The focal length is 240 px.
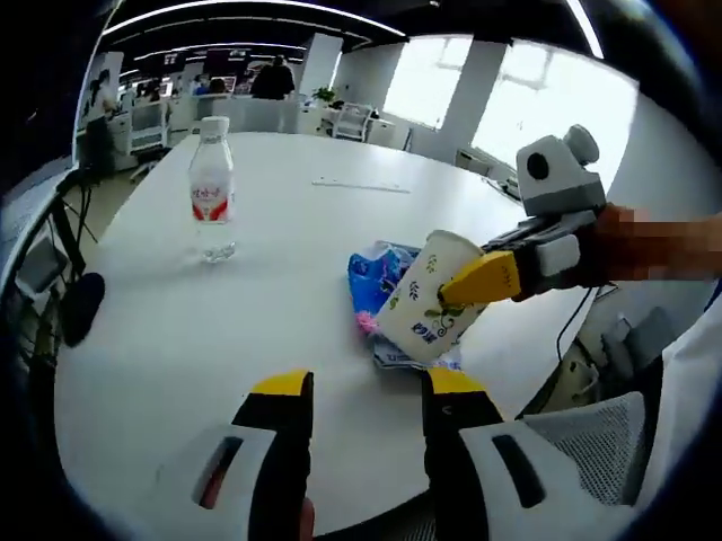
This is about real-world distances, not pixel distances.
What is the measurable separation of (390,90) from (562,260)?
4.837 metres

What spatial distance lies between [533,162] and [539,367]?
295 mm

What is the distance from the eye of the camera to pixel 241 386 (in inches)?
6.46

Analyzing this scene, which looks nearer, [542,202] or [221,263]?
[542,202]

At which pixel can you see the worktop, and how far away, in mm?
(169,338), 164 mm

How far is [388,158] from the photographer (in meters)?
0.947

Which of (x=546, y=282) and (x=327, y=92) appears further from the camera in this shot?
(x=327, y=92)

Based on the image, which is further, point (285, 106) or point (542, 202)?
point (285, 106)

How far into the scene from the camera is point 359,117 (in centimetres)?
290.2

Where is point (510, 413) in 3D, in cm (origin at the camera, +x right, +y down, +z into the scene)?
(16.6, 16.9, 20.4)

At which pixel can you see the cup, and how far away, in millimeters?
(426, 299), 138 millimeters

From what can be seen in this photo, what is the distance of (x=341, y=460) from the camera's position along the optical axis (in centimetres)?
14.1

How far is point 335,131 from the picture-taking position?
2.911m

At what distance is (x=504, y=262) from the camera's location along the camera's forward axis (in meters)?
0.118

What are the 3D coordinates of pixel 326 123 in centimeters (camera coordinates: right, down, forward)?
(-61.4, -213.5, 299.5)

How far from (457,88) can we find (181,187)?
11.474 feet

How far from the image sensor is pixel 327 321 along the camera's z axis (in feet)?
0.806

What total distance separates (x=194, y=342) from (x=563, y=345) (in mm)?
564

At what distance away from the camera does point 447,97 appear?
2672mm

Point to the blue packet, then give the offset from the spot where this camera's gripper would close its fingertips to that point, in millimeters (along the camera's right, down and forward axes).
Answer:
(370,287), offset (5, -28, 153)

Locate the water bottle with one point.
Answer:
(211, 186)
